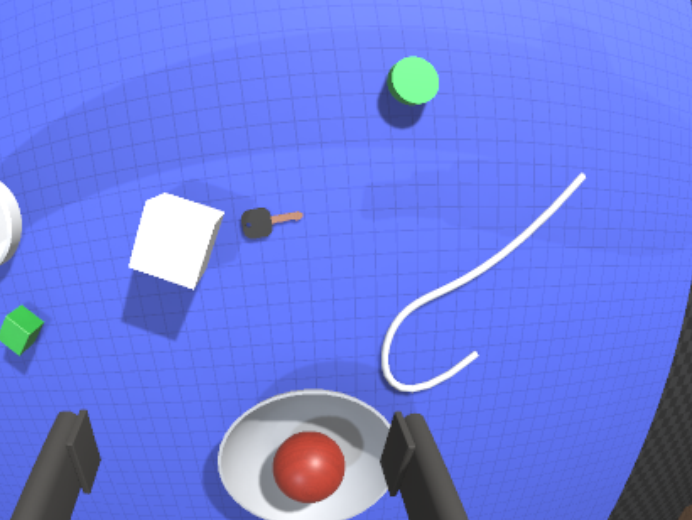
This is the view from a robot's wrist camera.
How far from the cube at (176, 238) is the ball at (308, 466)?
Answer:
approximately 8.5 inches
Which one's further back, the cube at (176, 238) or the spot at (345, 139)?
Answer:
the spot at (345, 139)
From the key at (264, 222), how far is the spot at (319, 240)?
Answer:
approximately 1.9 inches
